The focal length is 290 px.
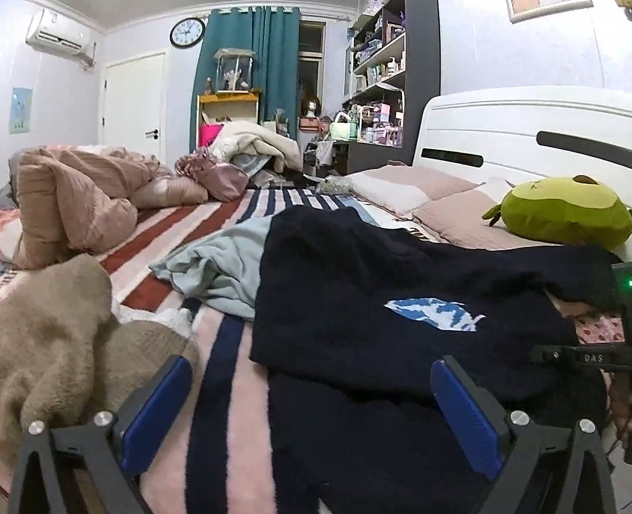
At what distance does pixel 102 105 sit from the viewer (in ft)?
7.523

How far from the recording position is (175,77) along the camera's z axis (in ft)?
7.898

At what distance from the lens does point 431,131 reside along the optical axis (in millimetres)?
1414

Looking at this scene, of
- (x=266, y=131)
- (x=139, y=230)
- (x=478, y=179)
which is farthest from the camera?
(x=266, y=131)

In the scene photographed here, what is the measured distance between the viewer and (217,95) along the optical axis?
94.52 inches

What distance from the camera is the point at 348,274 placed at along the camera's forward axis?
0.368 m

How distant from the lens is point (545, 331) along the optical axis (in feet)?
1.004

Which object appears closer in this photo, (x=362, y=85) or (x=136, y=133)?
(x=362, y=85)

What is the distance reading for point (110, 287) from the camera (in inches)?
9.78

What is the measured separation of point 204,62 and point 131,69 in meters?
0.948

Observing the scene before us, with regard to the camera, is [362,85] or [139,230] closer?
[139,230]

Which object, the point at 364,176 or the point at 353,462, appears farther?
the point at 364,176

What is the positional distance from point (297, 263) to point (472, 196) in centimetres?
74.6

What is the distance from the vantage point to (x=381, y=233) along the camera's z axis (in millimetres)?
461

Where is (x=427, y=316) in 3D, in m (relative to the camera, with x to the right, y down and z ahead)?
(0.161, 0.084, 0.382)

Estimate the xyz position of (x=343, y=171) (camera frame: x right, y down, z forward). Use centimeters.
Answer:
(16.8, -52.8, 169.1)

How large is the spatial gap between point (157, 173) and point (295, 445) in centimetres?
110.6

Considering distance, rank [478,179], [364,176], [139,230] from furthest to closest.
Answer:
1. [364,176]
2. [478,179]
3. [139,230]

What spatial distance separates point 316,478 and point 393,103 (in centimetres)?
245.1

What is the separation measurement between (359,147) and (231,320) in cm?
144.9

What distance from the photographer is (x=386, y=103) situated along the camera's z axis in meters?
2.089

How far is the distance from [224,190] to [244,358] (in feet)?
2.986

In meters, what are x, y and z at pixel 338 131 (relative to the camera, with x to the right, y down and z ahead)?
(0.178, -0.983, 2.059)
